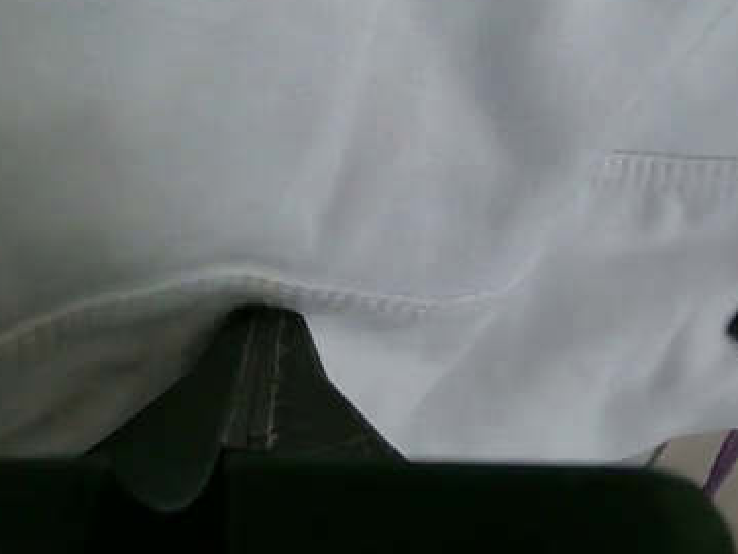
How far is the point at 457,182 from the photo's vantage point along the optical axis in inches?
6.58

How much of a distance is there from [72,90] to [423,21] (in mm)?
67

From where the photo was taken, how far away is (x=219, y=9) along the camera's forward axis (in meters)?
0.119

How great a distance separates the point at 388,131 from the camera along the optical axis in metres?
0.151

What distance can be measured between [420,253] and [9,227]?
0.085 meters

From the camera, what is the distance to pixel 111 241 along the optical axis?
0.120m

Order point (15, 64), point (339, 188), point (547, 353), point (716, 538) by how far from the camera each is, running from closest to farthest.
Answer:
point (716, 538), point (15, 64), point (339, 188), point (547, 353)

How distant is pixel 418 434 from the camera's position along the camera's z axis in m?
0.202

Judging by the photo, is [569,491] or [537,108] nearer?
[569,491]

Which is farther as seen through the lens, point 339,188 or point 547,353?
point 547,353

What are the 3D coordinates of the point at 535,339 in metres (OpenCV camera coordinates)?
(0.042, 0.015, 0.207)

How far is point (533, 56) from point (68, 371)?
0.108 m

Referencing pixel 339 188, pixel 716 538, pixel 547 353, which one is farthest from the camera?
pixel 547 353

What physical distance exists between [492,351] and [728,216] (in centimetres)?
6.9

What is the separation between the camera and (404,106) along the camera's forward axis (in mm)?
151

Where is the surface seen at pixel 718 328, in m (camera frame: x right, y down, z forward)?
(0.091, 0.013, 0.217)

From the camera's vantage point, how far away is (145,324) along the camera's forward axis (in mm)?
130

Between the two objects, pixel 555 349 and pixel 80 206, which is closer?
pixel 80 206

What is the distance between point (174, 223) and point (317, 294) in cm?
3.3

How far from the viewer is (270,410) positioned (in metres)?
0.096

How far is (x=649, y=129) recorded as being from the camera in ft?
0.657

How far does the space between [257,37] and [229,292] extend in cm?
4.3

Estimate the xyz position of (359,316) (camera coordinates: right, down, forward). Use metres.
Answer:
(-0.002, 0.008, 0.162)
